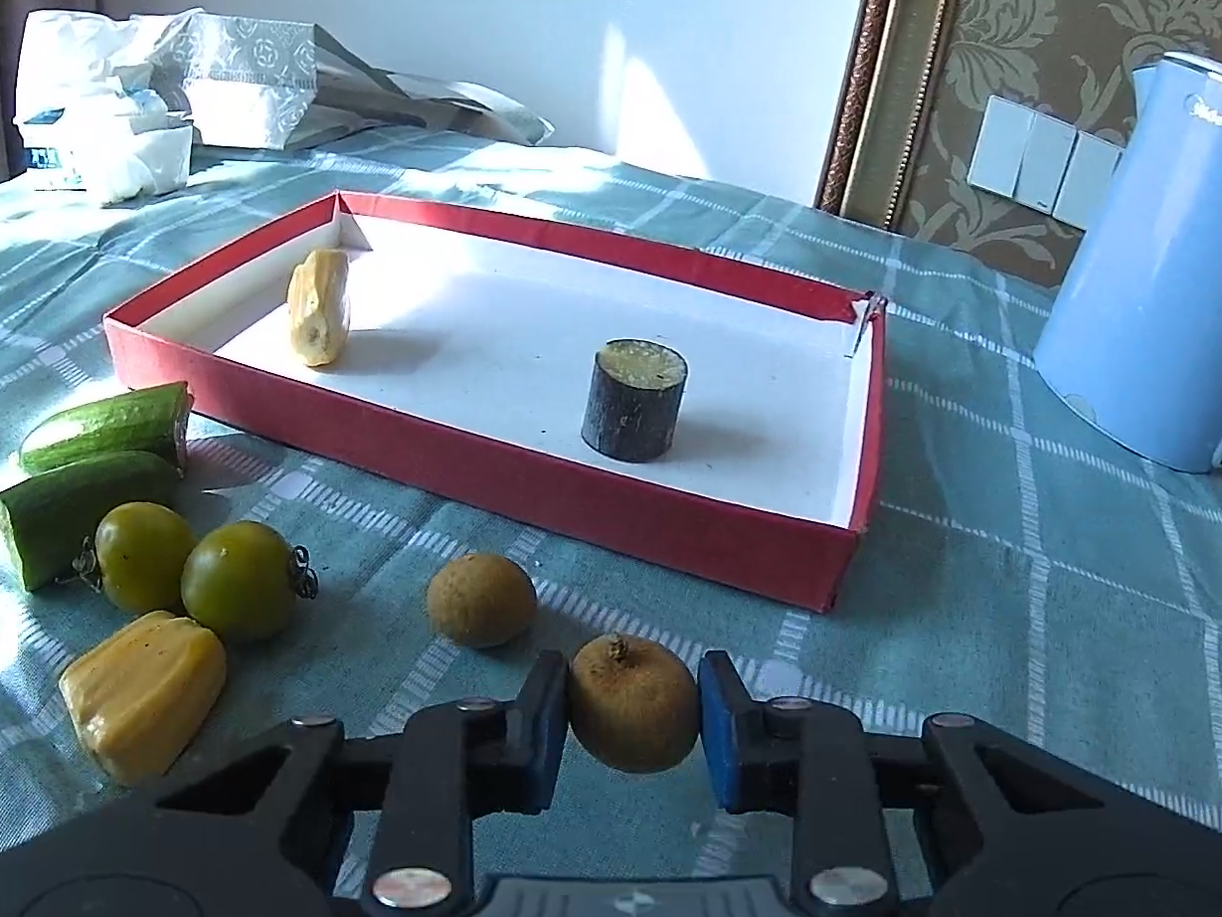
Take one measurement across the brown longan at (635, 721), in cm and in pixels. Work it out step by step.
Actual size ≈ 2.6 cm
Edges: (630, 634), (638, 774)
Size in pixels = sqrt((638 - 630)^2 + (774 - 634)^2) = 140 px
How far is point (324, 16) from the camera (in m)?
0.78
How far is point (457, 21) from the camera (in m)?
0.74
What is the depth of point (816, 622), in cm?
23.1
